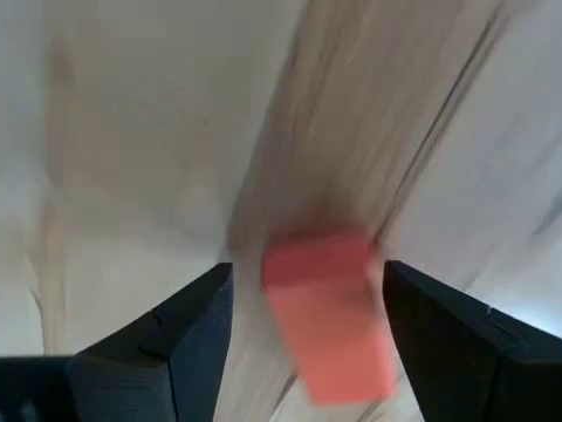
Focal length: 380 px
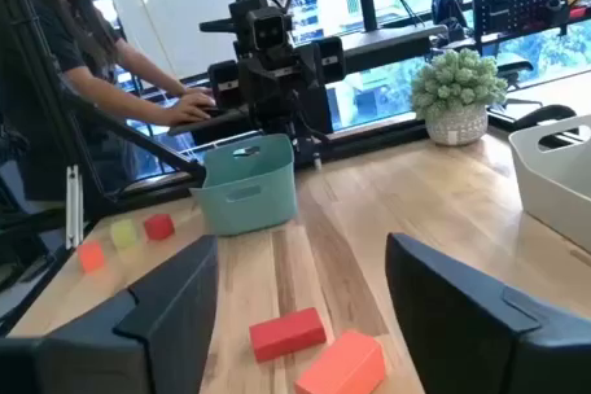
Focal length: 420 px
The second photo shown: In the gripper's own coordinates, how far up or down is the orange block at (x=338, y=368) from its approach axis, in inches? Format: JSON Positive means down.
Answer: {"down_in": 6.3}
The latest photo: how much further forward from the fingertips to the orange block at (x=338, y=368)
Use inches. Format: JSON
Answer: {"result_in": 4.7}
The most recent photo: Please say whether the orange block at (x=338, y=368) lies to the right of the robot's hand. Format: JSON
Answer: {"result": true}
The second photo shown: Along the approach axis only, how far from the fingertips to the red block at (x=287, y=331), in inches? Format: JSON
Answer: {"result_in": 7.2}
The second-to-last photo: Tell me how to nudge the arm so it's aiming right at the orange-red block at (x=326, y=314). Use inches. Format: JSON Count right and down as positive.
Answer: {"right_in": 0.1, "down_in": 0.3}
